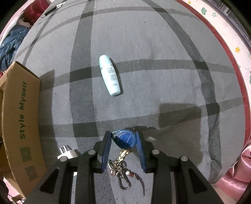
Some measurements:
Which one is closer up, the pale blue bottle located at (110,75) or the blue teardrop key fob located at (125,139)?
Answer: Closer: the blue teardrop key fob
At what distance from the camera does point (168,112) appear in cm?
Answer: It's about 17.0 cm away.
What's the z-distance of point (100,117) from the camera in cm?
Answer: Roughly 17.1 cm from the viewpoint.
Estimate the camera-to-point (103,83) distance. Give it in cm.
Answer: Its depth is about 17.9 cm.
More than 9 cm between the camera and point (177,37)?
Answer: yes
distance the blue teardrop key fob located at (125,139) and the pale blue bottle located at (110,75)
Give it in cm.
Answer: Estimated: 11.1 cm.
